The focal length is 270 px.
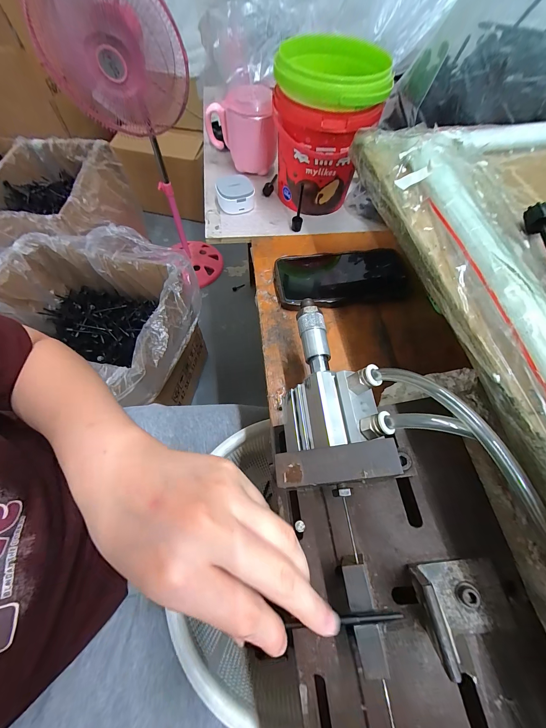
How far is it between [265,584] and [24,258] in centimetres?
95.9

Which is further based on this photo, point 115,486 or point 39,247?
point 39,247

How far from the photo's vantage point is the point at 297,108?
31.1cm

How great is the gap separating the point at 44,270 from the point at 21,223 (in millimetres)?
166

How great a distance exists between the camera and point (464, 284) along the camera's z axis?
173mm

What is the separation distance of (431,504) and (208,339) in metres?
1.079

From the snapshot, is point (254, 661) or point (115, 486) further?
point (254, 661)

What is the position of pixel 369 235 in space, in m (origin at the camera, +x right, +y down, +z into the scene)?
(0.138, -0.185, 0.394)

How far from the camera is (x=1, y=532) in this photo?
194 millimetres

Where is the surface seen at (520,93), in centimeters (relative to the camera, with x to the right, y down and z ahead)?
(25.2, -27.5, 27.8)

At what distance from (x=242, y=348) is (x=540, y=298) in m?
1.061

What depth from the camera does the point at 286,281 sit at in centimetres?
52.6

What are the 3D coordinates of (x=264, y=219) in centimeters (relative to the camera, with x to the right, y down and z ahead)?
(-1.3, -21.3, 40.4)

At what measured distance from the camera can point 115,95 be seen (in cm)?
73.4

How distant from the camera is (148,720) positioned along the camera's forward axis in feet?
0.918

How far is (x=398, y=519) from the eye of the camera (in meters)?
0.195

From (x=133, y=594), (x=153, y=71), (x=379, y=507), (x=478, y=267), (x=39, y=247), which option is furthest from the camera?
(x=153, y=71)

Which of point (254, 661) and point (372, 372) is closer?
point (372, 372)

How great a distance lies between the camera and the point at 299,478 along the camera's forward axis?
0.519 ft

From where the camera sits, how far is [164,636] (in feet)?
1.061

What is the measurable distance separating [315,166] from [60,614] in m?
0.550

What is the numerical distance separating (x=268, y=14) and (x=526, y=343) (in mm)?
641

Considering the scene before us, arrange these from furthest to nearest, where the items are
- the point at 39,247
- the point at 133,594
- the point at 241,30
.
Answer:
the point at 39,247, the point at 241,30, the point at 133,594
